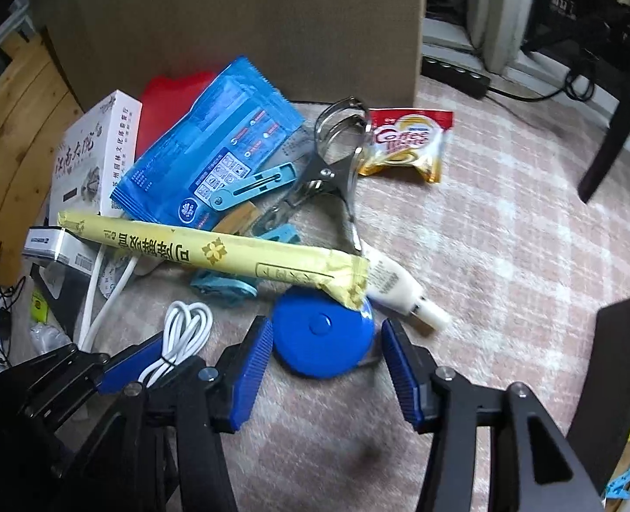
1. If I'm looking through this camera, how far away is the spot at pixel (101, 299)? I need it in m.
Maybe 0.188 metres.
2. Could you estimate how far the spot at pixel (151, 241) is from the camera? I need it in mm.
That's 142 millimetres.
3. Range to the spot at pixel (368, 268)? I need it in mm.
About 143 millimetres.
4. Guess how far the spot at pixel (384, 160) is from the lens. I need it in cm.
I'd say 16.3 centimetres.
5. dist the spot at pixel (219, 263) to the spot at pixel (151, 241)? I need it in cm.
Roughly 5.3 centimetres.
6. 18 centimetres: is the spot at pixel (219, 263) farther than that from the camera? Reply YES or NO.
NO
